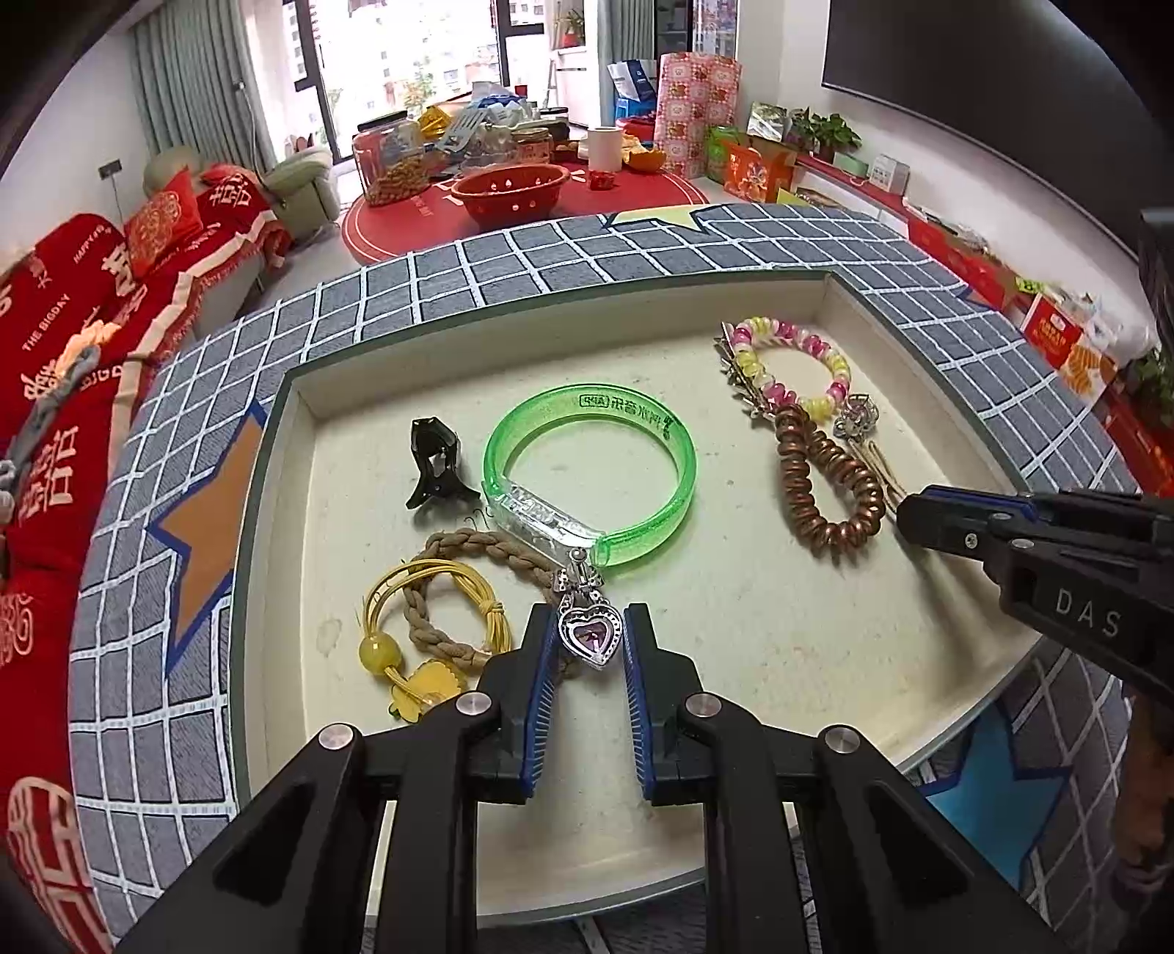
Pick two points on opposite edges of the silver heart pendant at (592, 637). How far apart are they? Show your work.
Actual span ~ 1.8 cm
Opposite edges: (587, 606), (598, 669)
Span in the image = sqrt((598 - 587)**2 + (669 - 606)**2) = 64 px
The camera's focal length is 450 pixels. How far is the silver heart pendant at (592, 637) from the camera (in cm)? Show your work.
Distance from the camera = focal length * actual span / span in the image = 450 * 1.8 / 64 = 12.7 cm
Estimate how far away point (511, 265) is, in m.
0.28
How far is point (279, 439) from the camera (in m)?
0.16
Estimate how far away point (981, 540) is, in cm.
10.7
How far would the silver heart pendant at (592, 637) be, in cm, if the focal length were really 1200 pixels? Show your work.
Distance from the camera = focal length * actual span / span in the image = 1200 * 1.8 / 64 = 33.8 cm
